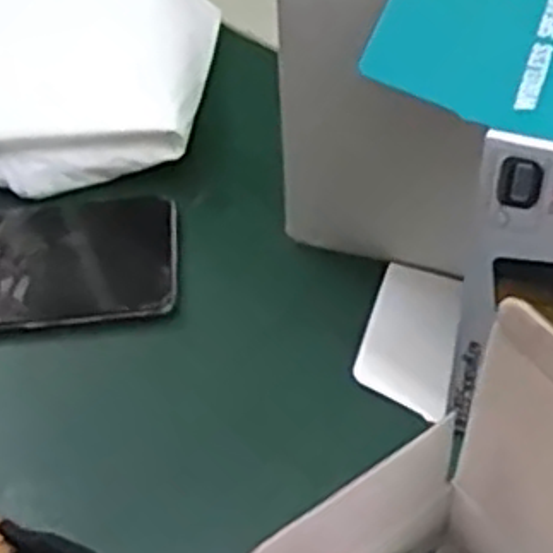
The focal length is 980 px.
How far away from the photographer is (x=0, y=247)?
490 mm

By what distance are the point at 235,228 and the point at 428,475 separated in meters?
0.247

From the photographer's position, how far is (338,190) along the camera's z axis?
0.457 meters

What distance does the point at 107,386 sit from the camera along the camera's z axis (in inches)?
17.93

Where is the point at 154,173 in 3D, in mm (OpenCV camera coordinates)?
(-64, -54, 519)

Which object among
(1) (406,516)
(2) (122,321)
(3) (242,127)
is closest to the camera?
(1) (406,516)

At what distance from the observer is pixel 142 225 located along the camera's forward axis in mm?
501

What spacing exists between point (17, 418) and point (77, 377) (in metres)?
0.033

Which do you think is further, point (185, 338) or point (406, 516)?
point (185, 338)

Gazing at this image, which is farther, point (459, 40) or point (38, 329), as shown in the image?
point (38, 329)

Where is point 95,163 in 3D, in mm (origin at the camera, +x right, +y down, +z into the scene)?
(-96, -60, 517)

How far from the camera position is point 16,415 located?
453 millimetres

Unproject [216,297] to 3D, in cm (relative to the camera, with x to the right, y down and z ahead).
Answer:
(-2.9, 1.0, 47.5)

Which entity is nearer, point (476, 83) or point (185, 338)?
point (476, 83)

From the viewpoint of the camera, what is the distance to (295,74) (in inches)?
16.00

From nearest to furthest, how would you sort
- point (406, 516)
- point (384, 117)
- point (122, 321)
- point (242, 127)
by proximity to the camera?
1. point (406, 516)
2. point (384, 117)
3. point (122, 321)
4. point (242, 127)

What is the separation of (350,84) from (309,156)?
0.046 m

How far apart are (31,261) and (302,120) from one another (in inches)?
6.27

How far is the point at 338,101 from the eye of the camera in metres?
0.416

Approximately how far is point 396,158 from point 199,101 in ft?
0.488

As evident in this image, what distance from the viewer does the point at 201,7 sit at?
0.592 m

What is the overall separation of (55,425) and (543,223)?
0.249m

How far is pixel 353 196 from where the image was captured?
18.04 inches
